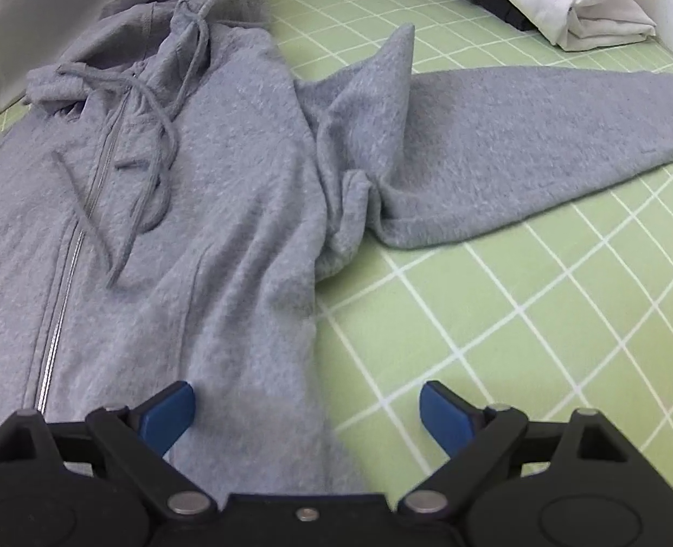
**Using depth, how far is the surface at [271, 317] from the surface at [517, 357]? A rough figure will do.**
Approximately 11 cm.

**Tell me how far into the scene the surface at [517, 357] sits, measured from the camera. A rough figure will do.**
Approximately 16 cm.

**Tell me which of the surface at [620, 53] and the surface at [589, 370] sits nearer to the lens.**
The surface at [589, 370].

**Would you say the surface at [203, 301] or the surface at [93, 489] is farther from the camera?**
The surface at [203, 301].

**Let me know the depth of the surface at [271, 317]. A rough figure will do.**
Approximately 16 cm.

